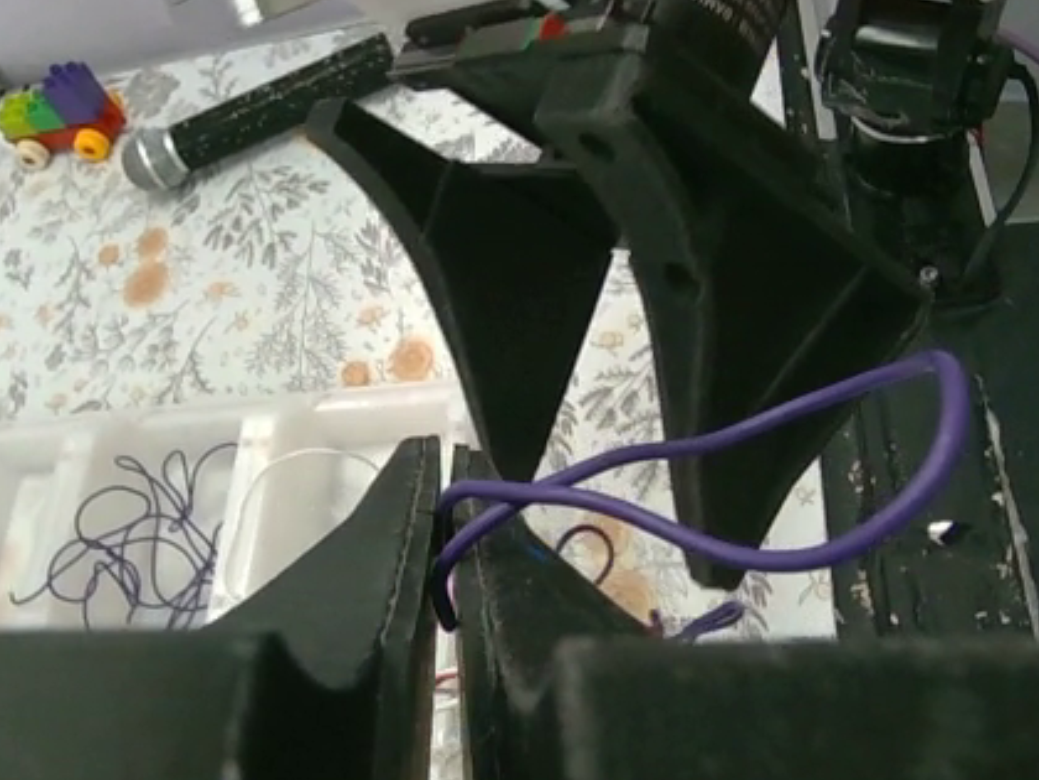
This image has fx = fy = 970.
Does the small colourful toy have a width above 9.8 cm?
No.
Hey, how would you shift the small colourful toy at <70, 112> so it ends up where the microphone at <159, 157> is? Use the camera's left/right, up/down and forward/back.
9.4 cm to the right, 5.0 cm down, 6.0 cm back.
